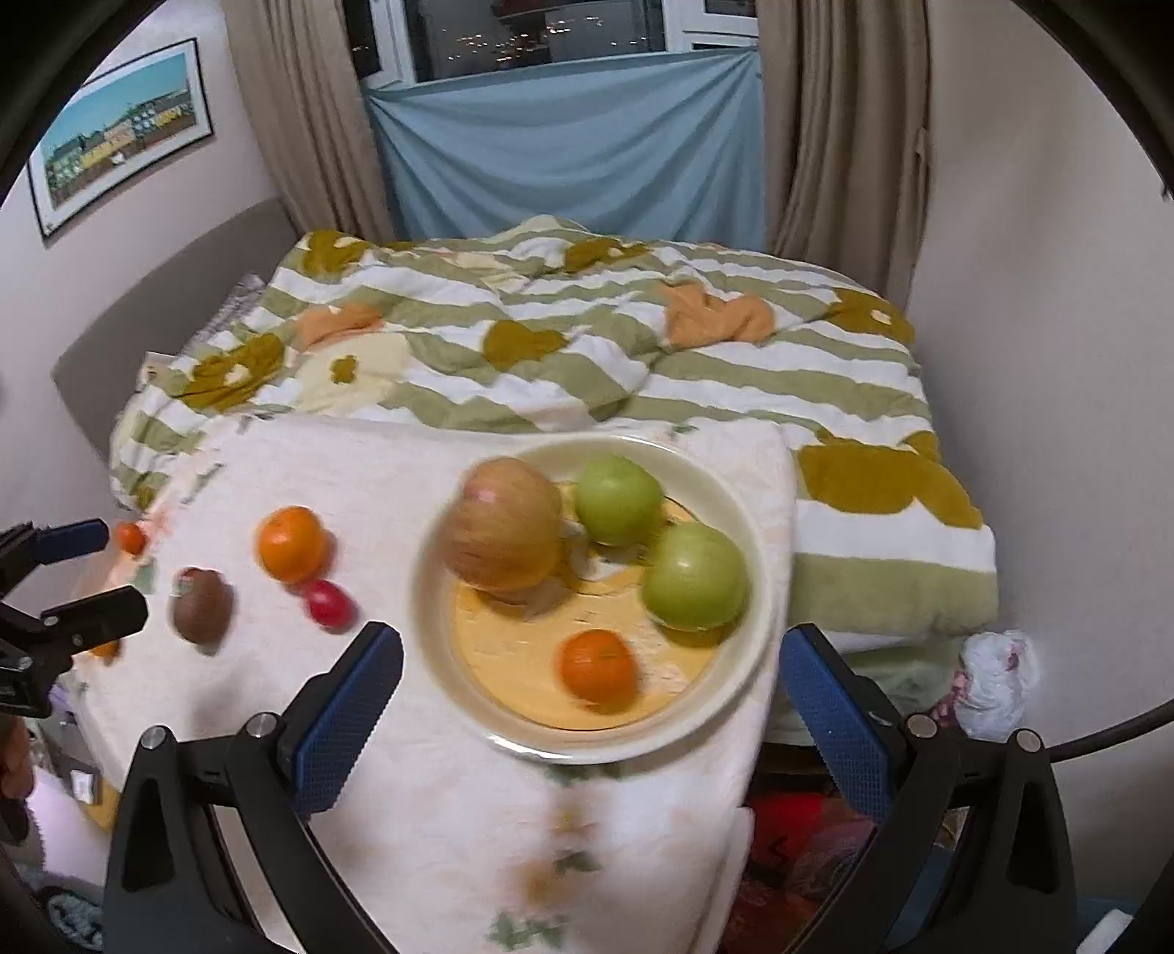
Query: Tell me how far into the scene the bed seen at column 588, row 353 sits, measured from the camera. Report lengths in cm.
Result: 63.8
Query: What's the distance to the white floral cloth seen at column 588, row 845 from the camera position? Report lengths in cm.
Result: 16.9
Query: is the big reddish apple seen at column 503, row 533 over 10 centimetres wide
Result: No
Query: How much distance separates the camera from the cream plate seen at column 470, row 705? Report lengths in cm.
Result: 19.7
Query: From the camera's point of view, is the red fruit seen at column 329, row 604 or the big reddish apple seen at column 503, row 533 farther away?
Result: red fruit
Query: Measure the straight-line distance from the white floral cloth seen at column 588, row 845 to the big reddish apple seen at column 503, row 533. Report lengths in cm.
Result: 15.9
